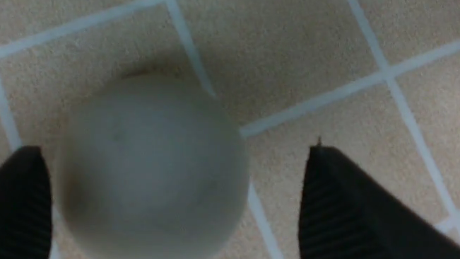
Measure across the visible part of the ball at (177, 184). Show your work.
Physical size ≈ 3.5 cm
Endpoints: (59, 150), (244, 204)
Size in pixels = √((244 - 59)² + (204 - 150)²) = 193 px
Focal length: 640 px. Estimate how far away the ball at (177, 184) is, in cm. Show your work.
Depth = focal length × physical size / size in pixels = 640 × 3.5 / 193 = 11.6 cm
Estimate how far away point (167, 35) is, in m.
0.15
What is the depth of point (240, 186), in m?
0.12
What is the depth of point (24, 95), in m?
0.14
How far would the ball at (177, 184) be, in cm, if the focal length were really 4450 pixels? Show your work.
Depth = focal length × physical size / size in pixels = 4450 × 3.5 / 193 = 80.7 cm
